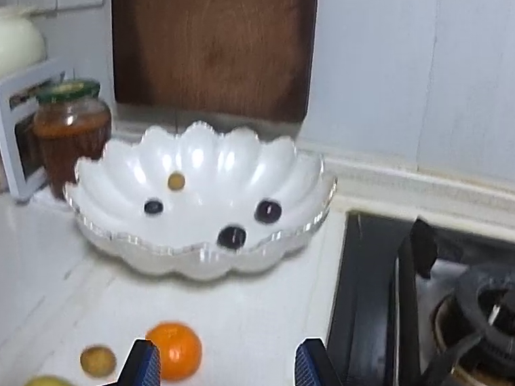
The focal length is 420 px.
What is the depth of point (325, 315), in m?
0.36
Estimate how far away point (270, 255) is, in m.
0.36
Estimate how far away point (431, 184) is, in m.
0.50
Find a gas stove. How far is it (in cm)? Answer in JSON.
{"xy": [464, 344], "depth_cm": 24.4}
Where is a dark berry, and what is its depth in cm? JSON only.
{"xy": [234, 234], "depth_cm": 41.2}
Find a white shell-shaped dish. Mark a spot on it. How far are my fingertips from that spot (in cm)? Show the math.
Where the fingertips would meet: pixel (230, 352), depth: about 12.9 cm
White shell-shaped dish: pixel (234, 170), depth: about 54.6 cm
Forward = object depth - fingertip depth = 54.6 - 12.9 = 41.7 cm
Right of the fingertips: about 0.8 cm
Down from the fingertips: about -12.4 cm
Distance = sqrt(forward^2 + right^2 + down^2) = sqrt(41.7^2 + 0.8^2 + (-12.4)^2) = 43.5 cm
